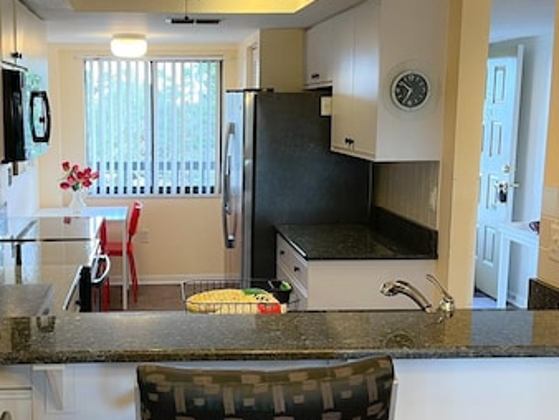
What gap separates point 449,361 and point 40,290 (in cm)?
173

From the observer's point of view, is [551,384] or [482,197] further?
[482,197]

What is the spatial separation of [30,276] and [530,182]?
163 inches

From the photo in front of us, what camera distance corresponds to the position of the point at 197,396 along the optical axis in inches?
53.5

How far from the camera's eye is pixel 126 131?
22.0 ft

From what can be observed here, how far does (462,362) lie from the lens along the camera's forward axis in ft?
6.58

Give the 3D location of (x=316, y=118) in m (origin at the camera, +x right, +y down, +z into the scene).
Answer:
(0.21, -0.54, 4.58)

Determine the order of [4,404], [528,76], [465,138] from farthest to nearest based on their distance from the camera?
[528,76]
[465,138]
[4,404]

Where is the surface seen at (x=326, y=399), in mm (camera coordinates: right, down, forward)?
(84, 342, 1391)

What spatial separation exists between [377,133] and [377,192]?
1.09m

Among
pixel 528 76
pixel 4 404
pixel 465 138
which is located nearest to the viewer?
pixel 4 404

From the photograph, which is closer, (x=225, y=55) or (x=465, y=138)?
(x=465, y=138)

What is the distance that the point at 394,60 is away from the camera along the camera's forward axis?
11.6 ft

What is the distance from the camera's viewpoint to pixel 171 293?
6537 mm

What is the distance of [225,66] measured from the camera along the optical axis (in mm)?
6727

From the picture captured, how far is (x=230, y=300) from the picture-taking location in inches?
99.0

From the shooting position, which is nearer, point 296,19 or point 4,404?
point 4,404

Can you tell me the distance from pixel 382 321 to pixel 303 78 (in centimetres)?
334

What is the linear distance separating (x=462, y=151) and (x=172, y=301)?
3454 mm

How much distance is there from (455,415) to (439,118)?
1.87 metres

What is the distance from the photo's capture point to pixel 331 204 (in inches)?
185

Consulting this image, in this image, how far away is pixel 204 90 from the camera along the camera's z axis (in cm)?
678

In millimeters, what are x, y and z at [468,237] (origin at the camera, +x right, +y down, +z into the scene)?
(845, 125, 3579)
